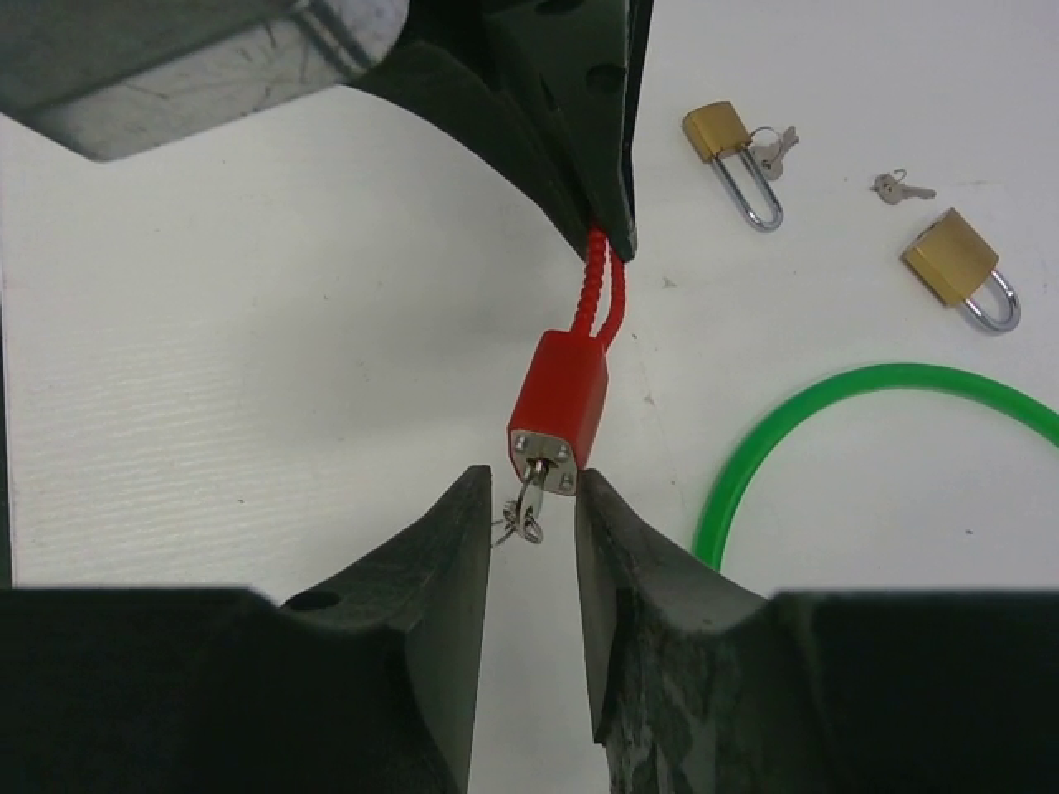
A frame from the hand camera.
Q: How much length does the lock at <950, 255> have?
A: 7.4 cm
